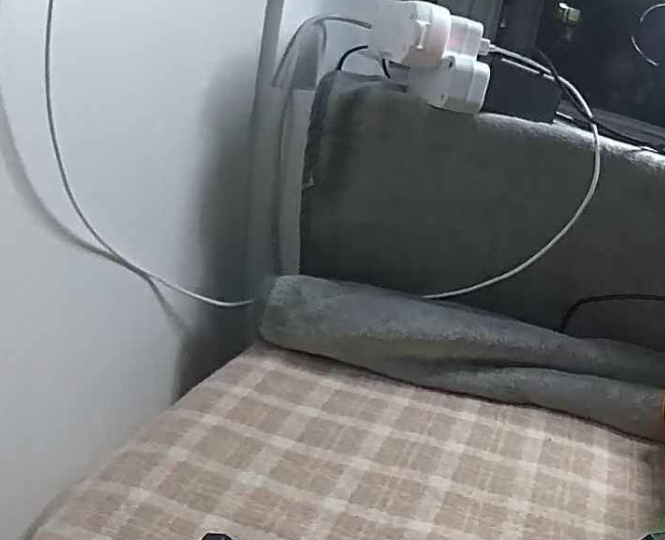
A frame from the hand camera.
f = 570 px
### Would you say the spot at (163, 465) lies more than 65 centimeters from where the camera is?
[A] No
[B] Yes
A

### how much farther is the spot at (572, 205) compared to the spot at (122, 485)
[A] 45 centimeters
[B] 21 centimeters
[C] 10 centimeters
C

### I'd like the distance from the camera to the spot at (441, 60).
[A] 123 centimeters
[B] 39 centimeters
[C] 69 centimeters
B

### From the camera, how far is the spot at (543, 91)?
[A] 39 centimeters
[B] 55 centimeters
A

### Estimate the distance from the camera to the spot at (195, 126).
[A] 40 centimeters
[B] 19 centimeters
A

### What distance is there between the spot at (495, 308) and the spot at (122, 485)?
[A] 158 centimeters
[B] 29 centimeters
[C] 90 centimeters
[D] 52 centimeters
B

### Please report the distance between the lens and the spot at (495, 308).
[A] 71 centimeters
[B] 43 centimeters
[C] 26 centimeters
B

